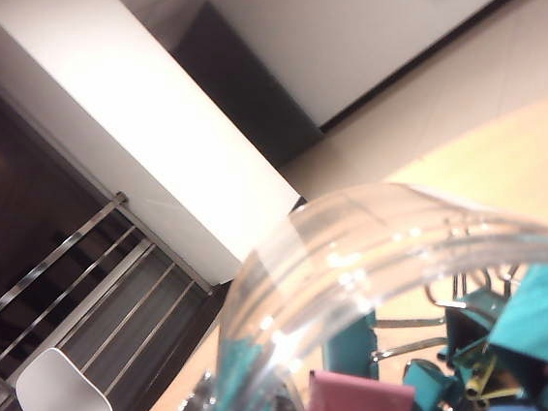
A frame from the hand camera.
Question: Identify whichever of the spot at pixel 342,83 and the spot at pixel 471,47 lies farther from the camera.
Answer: the spot at pixel 342,83

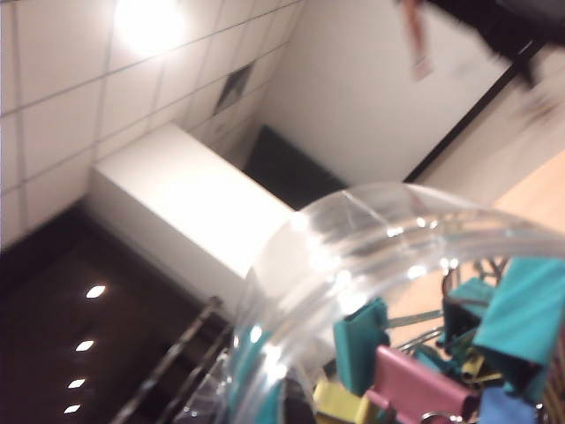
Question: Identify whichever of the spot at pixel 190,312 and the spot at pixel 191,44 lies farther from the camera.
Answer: the spot at pixel 190,312

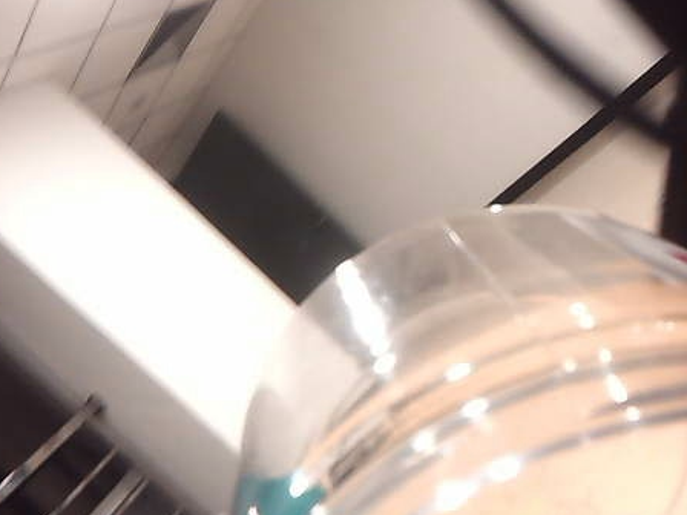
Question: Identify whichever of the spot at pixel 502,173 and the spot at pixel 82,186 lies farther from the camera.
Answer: the spot at pixel 502,173

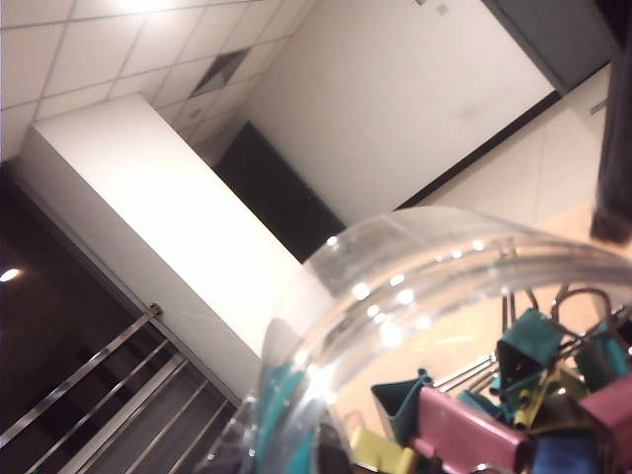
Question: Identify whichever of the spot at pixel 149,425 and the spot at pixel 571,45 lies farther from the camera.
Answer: the spot at pixel 571,45

